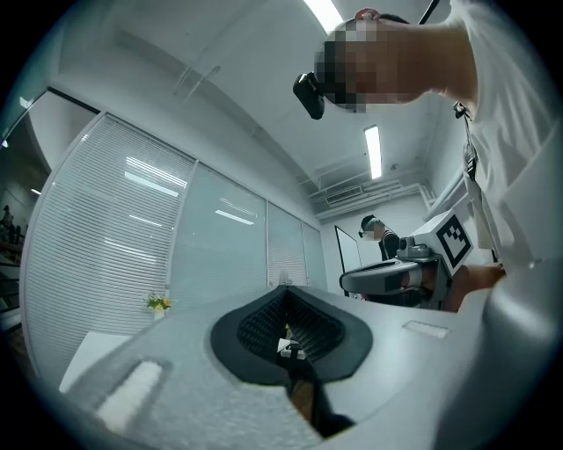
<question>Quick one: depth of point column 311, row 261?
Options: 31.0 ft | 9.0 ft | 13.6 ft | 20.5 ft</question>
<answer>9.0 ft</answer>
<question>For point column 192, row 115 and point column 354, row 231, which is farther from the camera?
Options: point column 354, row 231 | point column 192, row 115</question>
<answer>point column 354, row 231</answer>
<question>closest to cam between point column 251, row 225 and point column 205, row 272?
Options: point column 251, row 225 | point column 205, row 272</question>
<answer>point column 205, row 272</answer>
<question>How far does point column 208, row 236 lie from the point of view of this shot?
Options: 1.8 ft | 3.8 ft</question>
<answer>3.8 ft</answer>
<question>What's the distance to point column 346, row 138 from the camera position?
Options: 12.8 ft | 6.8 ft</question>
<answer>6.8 ft</answer>
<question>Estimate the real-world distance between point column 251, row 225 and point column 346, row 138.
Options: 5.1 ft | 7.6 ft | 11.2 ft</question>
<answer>7.6 ft</answer>
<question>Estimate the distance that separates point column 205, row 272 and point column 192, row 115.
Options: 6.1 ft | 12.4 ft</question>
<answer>6.1 ft</answer>
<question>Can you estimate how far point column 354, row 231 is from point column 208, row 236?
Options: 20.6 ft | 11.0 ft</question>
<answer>11.0 ft</answer>
